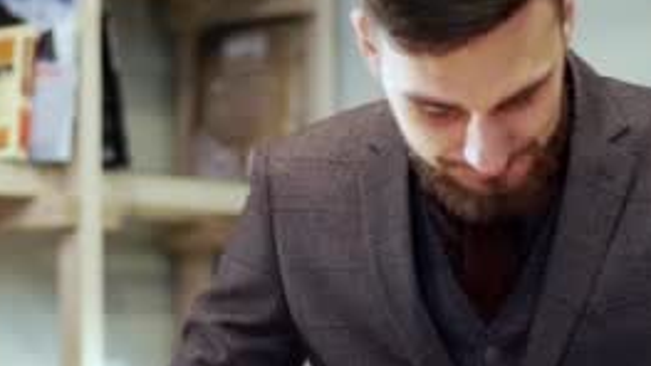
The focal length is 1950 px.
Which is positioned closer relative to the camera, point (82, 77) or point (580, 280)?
point (580, 280)

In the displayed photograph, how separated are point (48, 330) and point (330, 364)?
160 cm

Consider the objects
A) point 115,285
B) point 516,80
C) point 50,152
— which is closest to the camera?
point 516,80

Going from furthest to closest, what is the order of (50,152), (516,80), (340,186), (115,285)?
(115,285) > (50,152) > (340,186) > (516,80)

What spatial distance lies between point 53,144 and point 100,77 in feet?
0.57

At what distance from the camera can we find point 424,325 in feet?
6.04

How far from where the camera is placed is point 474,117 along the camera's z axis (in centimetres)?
168

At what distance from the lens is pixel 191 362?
77.2 inches

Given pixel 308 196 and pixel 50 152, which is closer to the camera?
pixel 308 196

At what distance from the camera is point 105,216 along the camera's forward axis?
3152mm

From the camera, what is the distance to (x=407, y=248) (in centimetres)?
187

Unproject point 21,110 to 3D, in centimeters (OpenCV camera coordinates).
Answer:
(-47, -11, 301)

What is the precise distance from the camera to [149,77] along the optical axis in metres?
3.74

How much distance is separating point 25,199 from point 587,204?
1.46m

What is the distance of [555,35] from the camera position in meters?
1.70

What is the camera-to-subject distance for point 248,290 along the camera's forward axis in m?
1.99

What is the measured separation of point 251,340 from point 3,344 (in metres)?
1.46

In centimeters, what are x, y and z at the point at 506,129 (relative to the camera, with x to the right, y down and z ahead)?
(16, -5, 169)

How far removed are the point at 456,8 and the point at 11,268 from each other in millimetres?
1905

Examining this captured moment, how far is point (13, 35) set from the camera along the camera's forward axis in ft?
9.96

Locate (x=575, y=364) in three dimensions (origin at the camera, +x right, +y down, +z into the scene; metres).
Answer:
(0.23, 0.17, 1.82)

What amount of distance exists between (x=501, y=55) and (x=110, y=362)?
1908 millimetres

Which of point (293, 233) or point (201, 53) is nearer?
point (293, 233)
